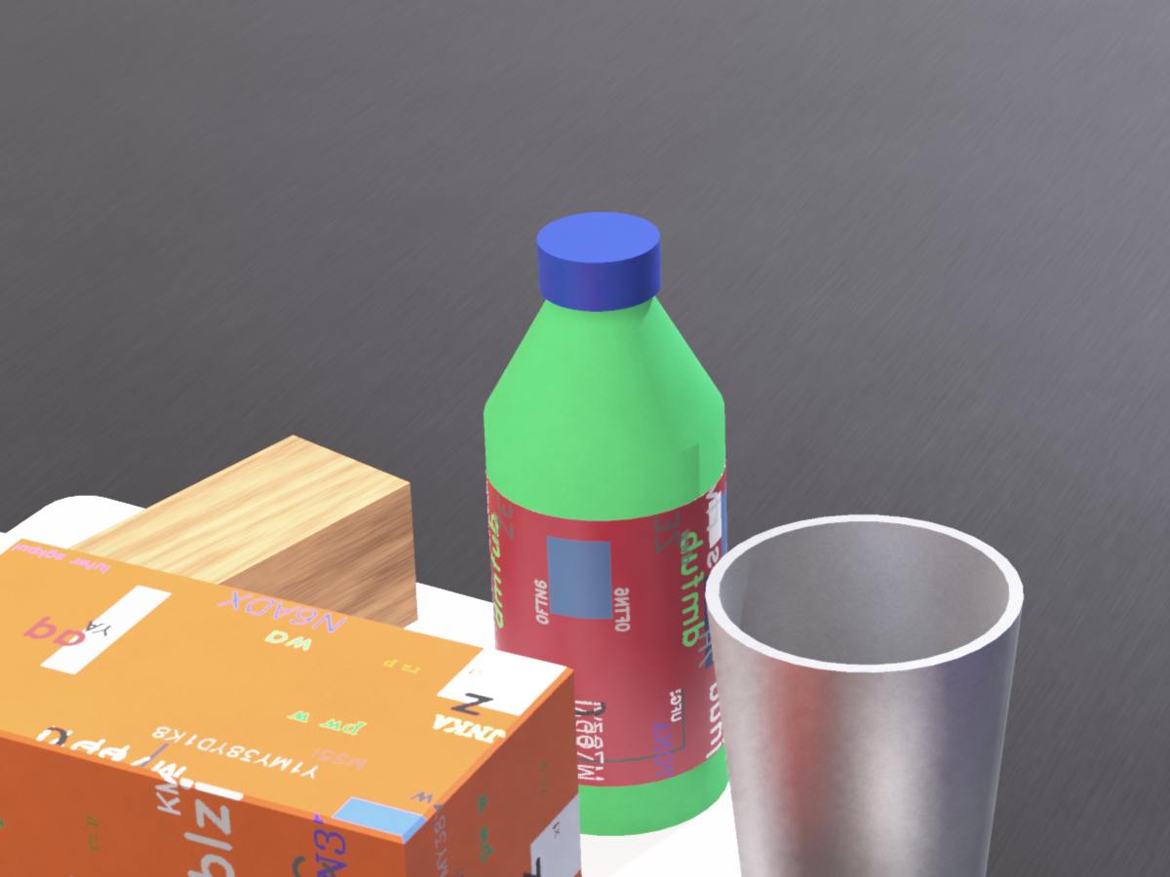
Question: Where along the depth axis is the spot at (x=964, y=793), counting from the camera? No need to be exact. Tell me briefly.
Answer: 807 mm.

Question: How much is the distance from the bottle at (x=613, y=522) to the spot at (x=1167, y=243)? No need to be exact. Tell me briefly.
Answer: ~416 mm

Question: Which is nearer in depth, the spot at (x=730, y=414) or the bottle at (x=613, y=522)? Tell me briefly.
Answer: That's the bottle at (x=613, y=522).

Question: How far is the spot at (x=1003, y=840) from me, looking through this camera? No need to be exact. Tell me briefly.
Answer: Close to 924 mm.

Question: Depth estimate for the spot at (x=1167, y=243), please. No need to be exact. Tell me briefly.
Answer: Somewhere near 1245 mm.

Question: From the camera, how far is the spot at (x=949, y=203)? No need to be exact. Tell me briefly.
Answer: Somewhere near 1281 mm.

